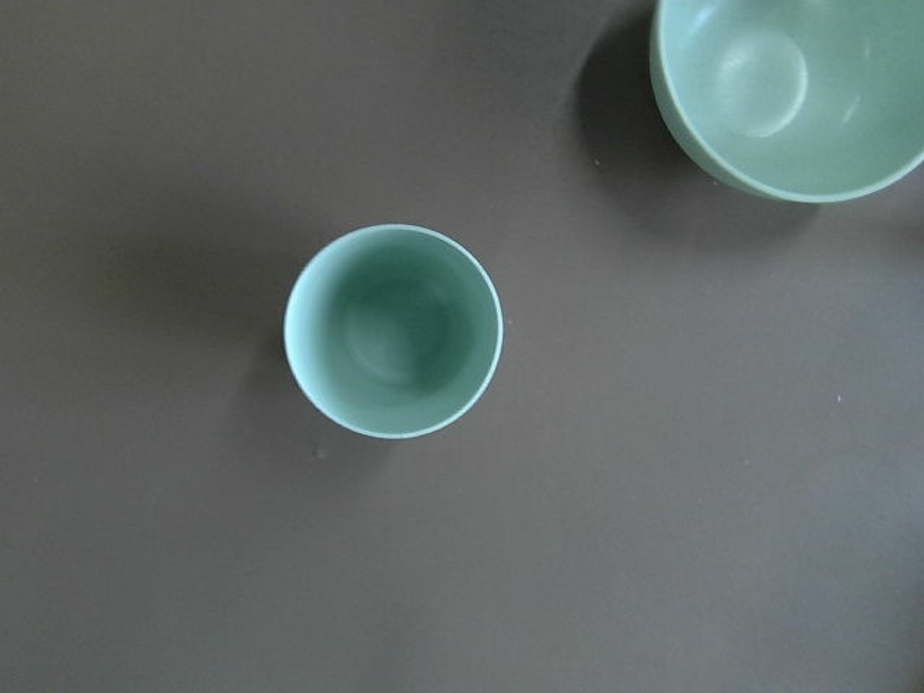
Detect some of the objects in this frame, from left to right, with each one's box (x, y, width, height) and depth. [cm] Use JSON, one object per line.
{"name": "light green cup", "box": [284, 224, 218, 215], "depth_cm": 32.0}
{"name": "light green cup", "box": [650, 0, 274, 202], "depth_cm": 31.8}

